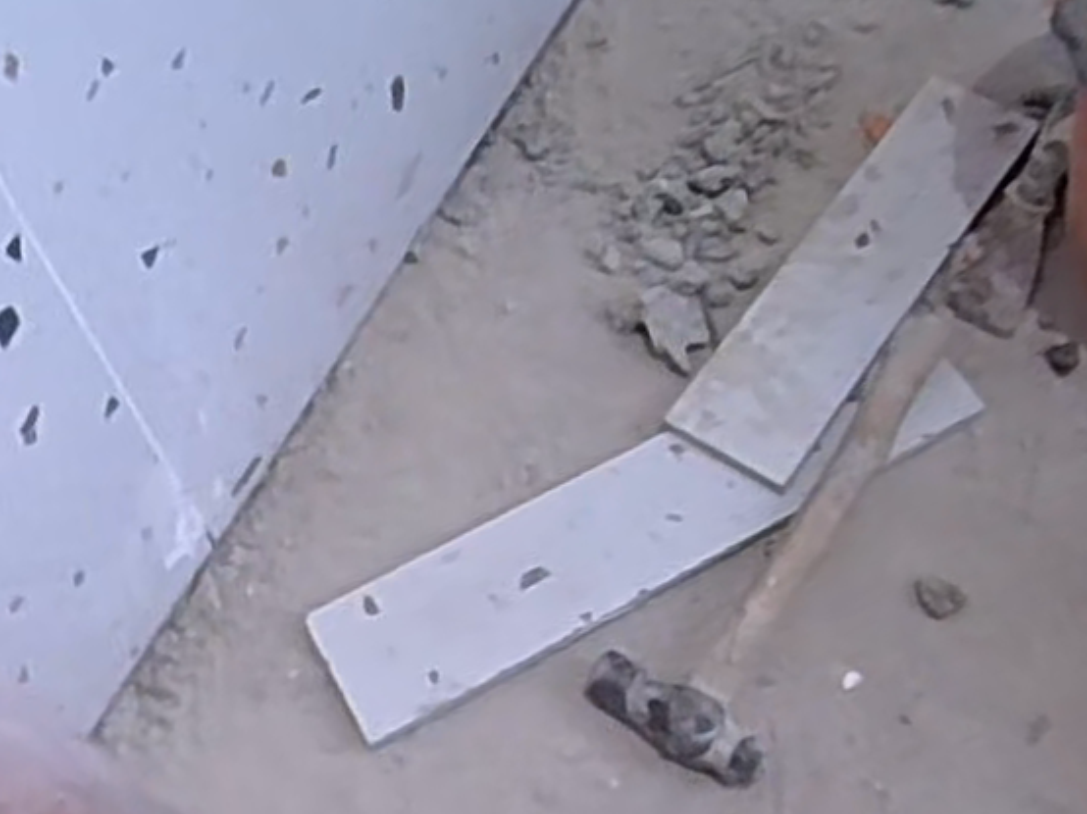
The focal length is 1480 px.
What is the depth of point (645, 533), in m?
0.780
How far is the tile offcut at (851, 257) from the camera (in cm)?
87.8
